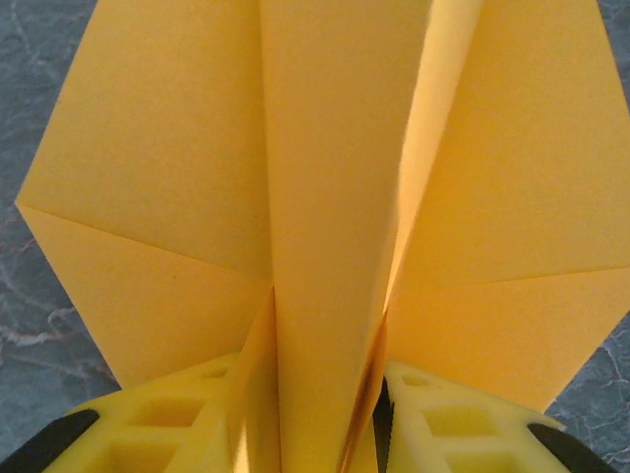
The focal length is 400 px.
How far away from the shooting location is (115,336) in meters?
0.087

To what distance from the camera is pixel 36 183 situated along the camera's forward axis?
0.276ft

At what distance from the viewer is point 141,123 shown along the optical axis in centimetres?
8.8

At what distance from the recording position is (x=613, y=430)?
0.112 meters

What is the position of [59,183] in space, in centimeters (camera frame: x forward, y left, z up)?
(8.5, 5.6, 1.2)

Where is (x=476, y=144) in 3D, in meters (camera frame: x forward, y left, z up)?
(0.096, -0.039, 0.022)

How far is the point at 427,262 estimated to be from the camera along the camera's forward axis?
95 mm

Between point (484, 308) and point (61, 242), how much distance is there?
0.098m

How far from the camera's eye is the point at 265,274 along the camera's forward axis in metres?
0.089

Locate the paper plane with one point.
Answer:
[334, 195]

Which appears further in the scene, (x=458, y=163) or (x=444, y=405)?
(x=458, y=163)

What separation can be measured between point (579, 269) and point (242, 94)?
9.1cm

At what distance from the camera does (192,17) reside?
0.089 metres

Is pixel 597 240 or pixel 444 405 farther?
pixel 597 240

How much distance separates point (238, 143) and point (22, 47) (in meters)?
0.052

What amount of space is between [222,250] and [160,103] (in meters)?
0.036

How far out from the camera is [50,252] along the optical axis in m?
0.085
